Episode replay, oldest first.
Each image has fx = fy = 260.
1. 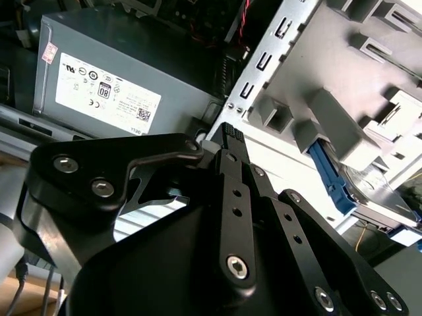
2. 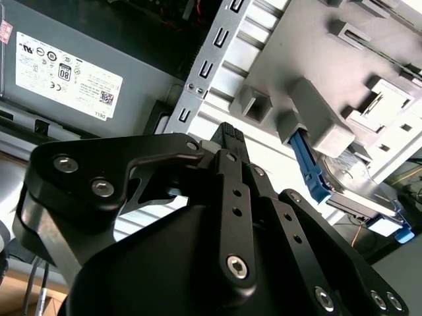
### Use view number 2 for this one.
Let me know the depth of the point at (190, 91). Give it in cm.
18.2 cm.

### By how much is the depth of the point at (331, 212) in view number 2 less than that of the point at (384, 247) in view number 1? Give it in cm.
125.1 cm.

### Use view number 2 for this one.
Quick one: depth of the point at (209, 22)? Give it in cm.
17.1 cm.

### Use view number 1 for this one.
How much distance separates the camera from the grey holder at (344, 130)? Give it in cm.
25.7 cm.

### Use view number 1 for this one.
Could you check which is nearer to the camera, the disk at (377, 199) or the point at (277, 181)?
The disk at (377, 199).

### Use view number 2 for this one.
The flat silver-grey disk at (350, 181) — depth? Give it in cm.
27.4 cm.

